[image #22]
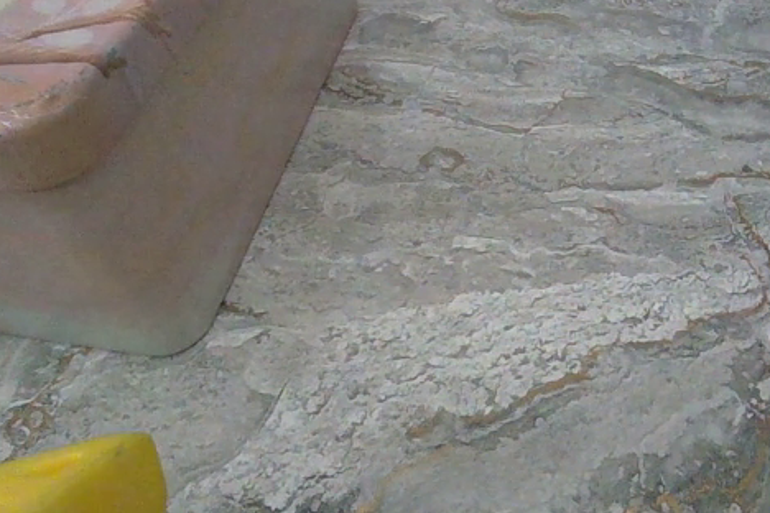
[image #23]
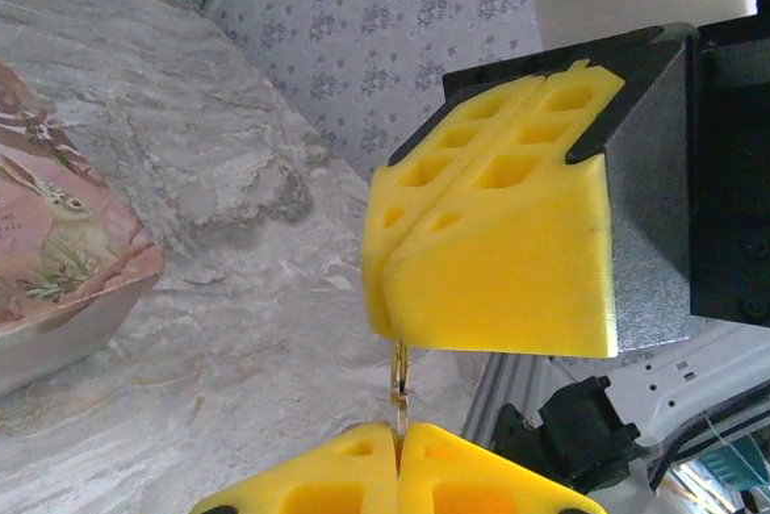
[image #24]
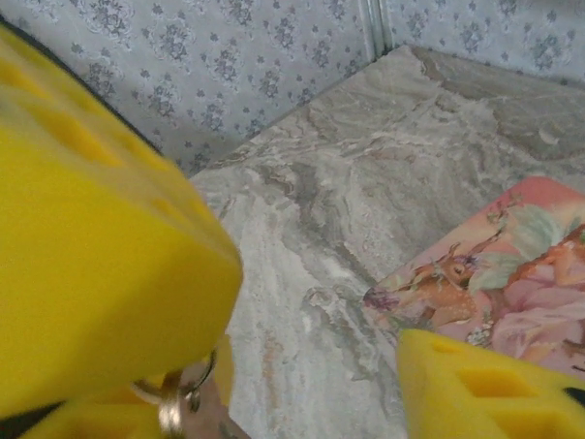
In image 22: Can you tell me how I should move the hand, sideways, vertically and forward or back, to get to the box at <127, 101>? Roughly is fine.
The move is 7 centimeters to the left, 4 centimeters up and 5 centimeters forward.
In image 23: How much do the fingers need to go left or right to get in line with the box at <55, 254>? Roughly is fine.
That's 17 centimeters to the left.
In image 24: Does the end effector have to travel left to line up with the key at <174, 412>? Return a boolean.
true
